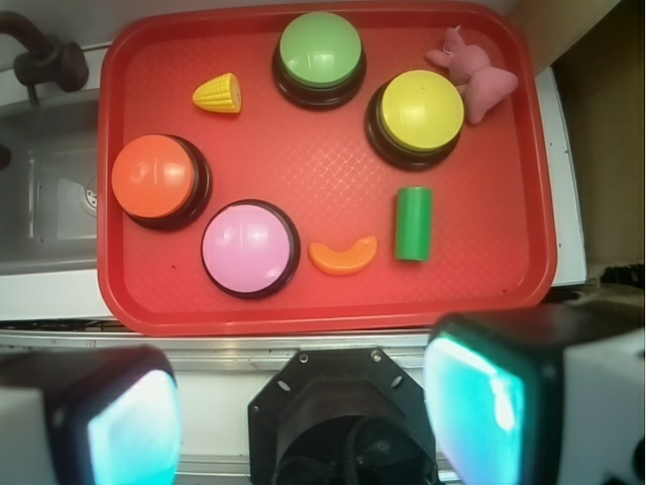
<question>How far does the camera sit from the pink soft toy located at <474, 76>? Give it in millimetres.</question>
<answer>281 mm</answer>
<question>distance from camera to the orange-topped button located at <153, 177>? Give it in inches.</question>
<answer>10.5 in</answer>
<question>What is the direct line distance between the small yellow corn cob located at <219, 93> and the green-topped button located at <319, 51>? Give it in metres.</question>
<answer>0.093 m</answer>
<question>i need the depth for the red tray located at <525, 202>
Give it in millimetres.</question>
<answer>297 mm</answer>
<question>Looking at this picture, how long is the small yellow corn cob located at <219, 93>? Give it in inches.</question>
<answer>1.7 in</answer>
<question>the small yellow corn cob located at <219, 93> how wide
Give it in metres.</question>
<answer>0.030 m</answer>
